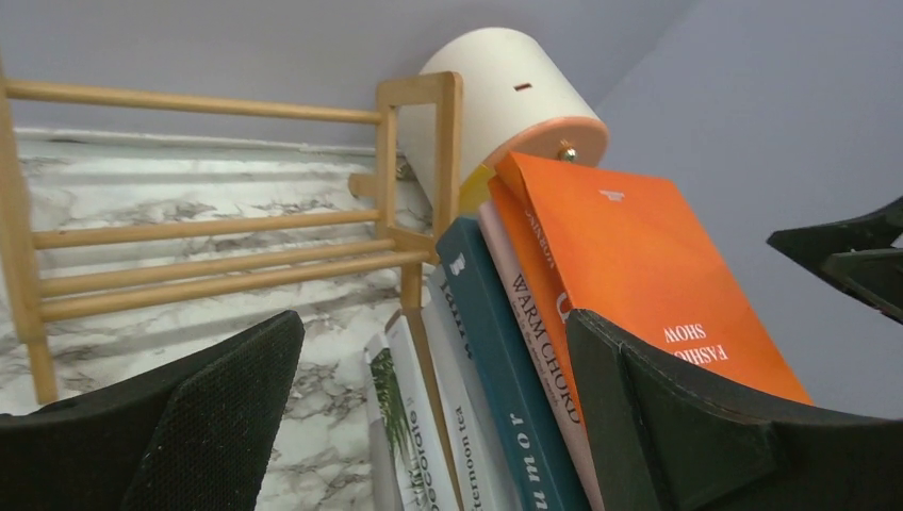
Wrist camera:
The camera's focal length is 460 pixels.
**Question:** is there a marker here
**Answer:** nope

**Question:** Give the pixel coordinates of the orange book. If something is missing from the image, reply "null".
**Answer:** 639,266

